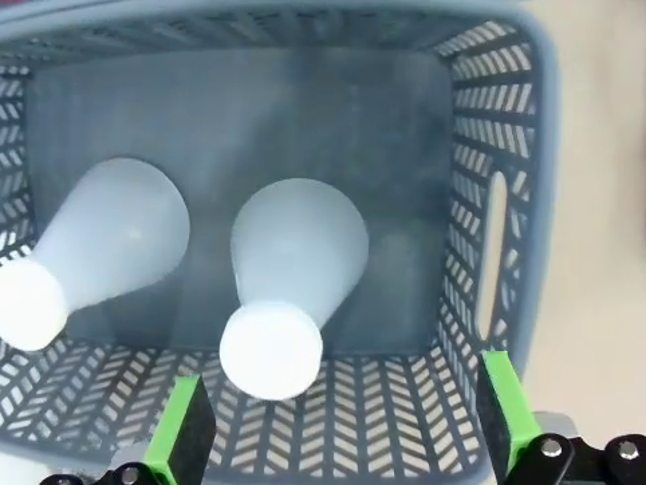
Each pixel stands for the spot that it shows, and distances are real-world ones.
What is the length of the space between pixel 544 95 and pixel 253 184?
18.3cm

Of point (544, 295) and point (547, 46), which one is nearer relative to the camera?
point (547, 46)

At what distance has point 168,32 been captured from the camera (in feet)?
0.66

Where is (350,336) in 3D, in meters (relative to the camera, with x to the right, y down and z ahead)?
(0.019, 0.065, 0.329)

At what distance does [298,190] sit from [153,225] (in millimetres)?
86

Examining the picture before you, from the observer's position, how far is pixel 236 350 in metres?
0.17

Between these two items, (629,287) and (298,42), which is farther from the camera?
(629,287)

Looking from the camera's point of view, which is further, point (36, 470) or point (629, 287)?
point (36, 470)

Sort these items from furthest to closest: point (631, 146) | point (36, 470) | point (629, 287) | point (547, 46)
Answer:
1. point (36, 470)
2. point (629, 287)
3. point (631, 146)
4. point (547, 46)

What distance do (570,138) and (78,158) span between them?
32.5 centimetres

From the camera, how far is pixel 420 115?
11.06 inches

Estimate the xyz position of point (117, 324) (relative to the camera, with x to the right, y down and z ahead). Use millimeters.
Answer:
(-148, 60, 328)

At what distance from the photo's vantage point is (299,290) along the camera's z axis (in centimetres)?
19.8

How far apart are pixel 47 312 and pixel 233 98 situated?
166 millimetres

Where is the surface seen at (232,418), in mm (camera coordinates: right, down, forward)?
(-52, 102, 266)

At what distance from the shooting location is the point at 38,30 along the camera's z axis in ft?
0.52

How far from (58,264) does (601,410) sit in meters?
0.41

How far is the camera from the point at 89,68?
0.27 metres

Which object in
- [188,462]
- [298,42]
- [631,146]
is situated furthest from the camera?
[631,146]

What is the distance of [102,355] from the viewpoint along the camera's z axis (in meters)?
0.32

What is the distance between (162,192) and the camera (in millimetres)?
278

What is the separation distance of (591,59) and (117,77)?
1.007 ft

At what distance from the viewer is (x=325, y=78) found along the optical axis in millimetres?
276
